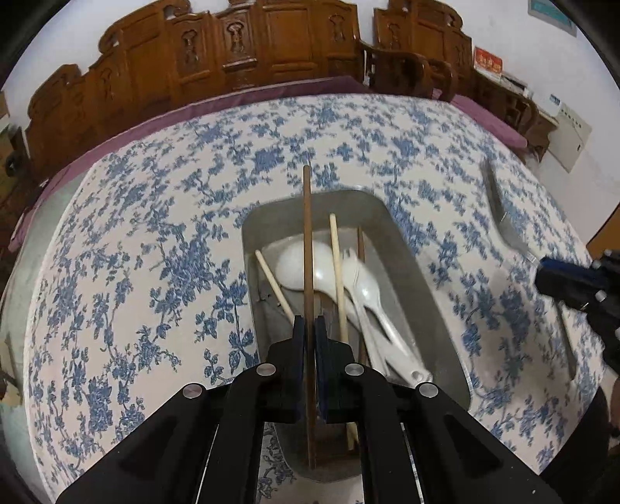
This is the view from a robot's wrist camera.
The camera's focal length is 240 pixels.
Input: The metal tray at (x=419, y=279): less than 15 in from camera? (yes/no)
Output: yes
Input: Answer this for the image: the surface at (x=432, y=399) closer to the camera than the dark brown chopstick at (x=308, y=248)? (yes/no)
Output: yes
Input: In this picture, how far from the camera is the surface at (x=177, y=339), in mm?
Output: 187 mm.
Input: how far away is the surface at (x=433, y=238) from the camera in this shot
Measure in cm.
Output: Roughly 24.3 cm.
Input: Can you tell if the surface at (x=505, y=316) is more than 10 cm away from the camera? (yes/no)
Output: yes
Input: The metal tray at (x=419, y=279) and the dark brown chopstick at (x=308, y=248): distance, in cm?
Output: It comes to 8.6 cm.
